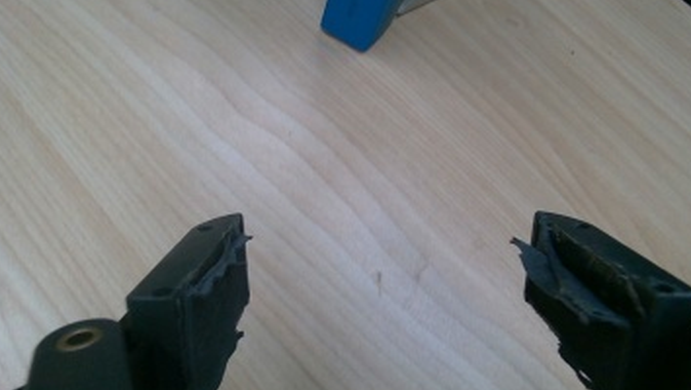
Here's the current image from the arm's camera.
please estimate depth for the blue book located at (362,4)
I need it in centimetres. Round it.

21 cm

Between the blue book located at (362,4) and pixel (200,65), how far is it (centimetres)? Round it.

8 cm

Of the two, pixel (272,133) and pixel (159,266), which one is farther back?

Pixel (272,133)

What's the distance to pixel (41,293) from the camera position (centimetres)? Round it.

14 cm

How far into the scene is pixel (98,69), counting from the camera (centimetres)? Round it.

19 cm

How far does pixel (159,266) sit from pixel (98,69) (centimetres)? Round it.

15 cm

